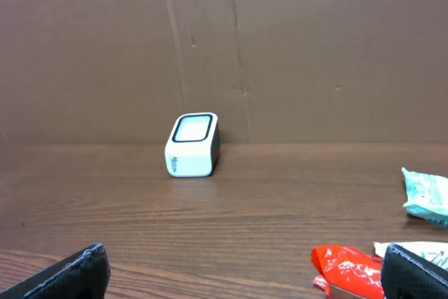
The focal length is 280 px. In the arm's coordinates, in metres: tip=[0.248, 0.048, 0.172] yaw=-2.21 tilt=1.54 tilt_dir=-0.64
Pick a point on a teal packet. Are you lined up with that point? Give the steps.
Teal packet: at (440, 203)
Spot straight below the gripper: below the image
Error right in the image ≈ 0.233 m
Error up in the image ≈ 0.222 m
Image right, in the arm's axes = (cos(yaw), sin(yaw)) = (cos(-2.21), sin(-2.21)) = (-0.597, -0.803)
Image up, in the arm's axes = (-sin(yaw), cos(yaw)) = (0.803, -0.597)
Move = error right · image right + error up · image up = 0.233 · (-0.597, -0.803) + 0.222 · (0.803, -0.597) = (0.039, -0.320) m
Target = tip + move = (0.248, 0.048) + (0.039, -0.320) = (0.287, -0.272) m
Length of the move = √(0.039² + (-0.320)²) = 0.322 m
Lined up (within 0.02 m)? 0.322 ≥ 0.02, so no
